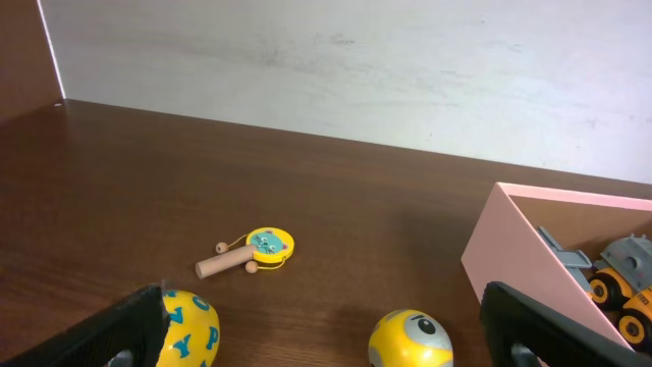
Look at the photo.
### So that the arms' paths don't cross, which object should the left-hand arm in the image handle, the yellow one-eyed egg at (409, 341) or the wooden handle?
the wooden handle

### Suppose a toy car drives from the wooden handle straight to the photo's right side. Does it have to cross the middle of the photo?
yes

### A horizontal line sweeps down the photo from the top edge. Which of the wooden handle or the yellow one-eyed egg at (409, 341) does it touch first?
the wooden handle

### Of the two sideways gaps around the box at (587, 219), is the gap to the left border the larger one?
yes

